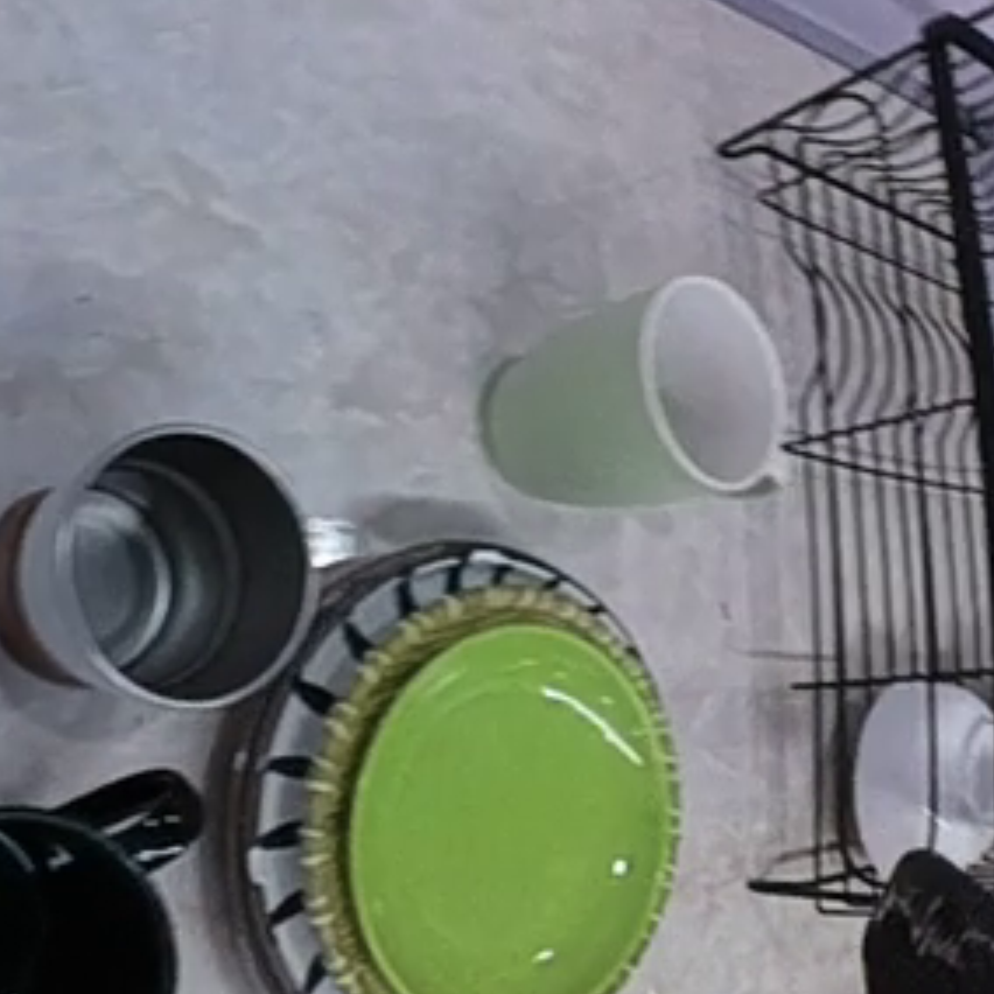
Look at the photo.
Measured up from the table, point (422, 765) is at 4.1 centimeters.
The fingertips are 29.2 centimeters off the table.
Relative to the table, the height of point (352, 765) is 4.4 centimeters.
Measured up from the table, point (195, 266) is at 0.0 centimeters.
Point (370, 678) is 4.4 centimeters above the table.
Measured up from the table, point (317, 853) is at 4.5 centimeters.
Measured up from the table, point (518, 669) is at 4.6 centimeters.
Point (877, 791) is 3.5 centimeters above the table.
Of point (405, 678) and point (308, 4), point (308, 4) is lower.
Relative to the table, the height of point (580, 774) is 4.1 centimeters.
